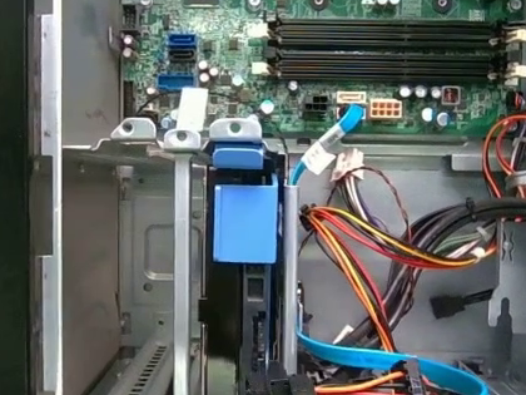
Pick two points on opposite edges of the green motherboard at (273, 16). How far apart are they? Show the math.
Real span: about 24.0 cm
Edge pixels: (124, 15), (522, 18)
Span in the image = sqrt((522 - 124)^2 + (18 - 15)^2) = 398 px
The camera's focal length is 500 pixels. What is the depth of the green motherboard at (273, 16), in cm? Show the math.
Depth = focal length * real span / span in the image = 500 * 24.0 / 398 = 30.2 cm
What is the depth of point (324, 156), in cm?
25.2
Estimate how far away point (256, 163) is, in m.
0.161
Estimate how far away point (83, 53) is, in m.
0.246
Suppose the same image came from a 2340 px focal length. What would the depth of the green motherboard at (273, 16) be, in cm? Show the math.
Depth = focal length * real span / span in the image = 2340 * 24.0 / 398 = 141.1 cm
